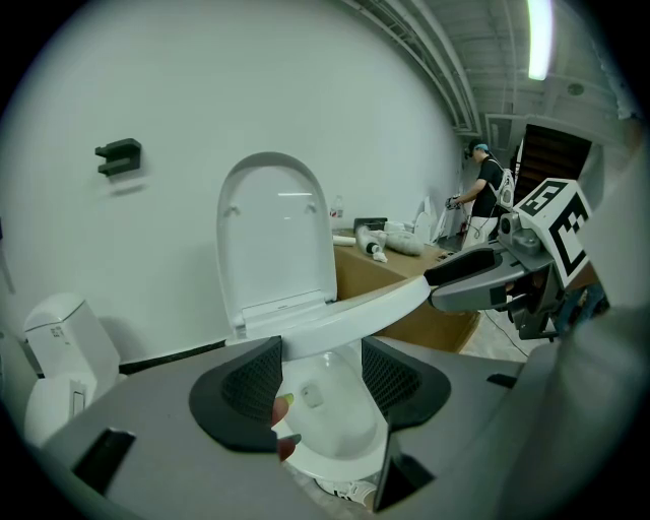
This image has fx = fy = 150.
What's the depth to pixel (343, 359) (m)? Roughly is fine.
0.49 meters

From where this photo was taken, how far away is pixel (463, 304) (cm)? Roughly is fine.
11 centimeters

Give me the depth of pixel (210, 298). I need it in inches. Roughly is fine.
25 inches

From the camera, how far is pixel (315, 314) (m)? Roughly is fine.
0.53 meters

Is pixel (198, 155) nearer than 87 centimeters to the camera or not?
yes

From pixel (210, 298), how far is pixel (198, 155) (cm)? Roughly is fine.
63 centimeters

